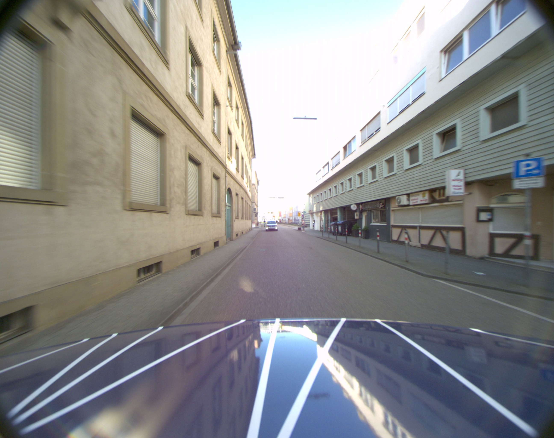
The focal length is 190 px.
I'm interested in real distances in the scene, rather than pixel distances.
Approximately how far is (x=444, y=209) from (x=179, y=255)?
11.0 metres

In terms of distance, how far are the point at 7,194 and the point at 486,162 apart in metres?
11.4

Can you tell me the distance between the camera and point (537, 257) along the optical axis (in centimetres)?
639

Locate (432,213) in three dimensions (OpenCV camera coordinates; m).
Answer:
(7.40, -0.36, 9.31)

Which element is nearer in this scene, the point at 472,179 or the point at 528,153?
the point at 528,153

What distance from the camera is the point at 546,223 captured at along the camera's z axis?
6286 mm

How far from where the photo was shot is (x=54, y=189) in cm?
274

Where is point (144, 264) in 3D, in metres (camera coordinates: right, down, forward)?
(-3.20, 1.04, 4.66)

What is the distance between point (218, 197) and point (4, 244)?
8832 millimetres

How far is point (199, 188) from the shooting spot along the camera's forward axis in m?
8.16

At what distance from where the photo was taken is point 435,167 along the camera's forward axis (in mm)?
8669

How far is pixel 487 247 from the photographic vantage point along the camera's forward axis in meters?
7.17

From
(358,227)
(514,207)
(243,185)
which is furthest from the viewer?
(243,185)

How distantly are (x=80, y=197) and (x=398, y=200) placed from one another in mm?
12880

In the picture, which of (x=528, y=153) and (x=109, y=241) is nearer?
(x=109, y=241)

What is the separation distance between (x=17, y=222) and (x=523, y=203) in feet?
40.9

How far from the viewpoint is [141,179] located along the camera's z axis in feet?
15.9

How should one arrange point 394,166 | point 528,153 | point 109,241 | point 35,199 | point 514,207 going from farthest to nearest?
point 394,166 → point 514,207 → point 528,153 → point 109,241 → point 35,199

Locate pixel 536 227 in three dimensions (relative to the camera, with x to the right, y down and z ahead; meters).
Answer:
(8.54, 0.19, 6.44)

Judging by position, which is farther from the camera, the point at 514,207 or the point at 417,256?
the point at 417,256

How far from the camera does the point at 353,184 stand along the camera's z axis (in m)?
16.8

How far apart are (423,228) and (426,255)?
162 centimetres

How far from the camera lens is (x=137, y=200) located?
468cm
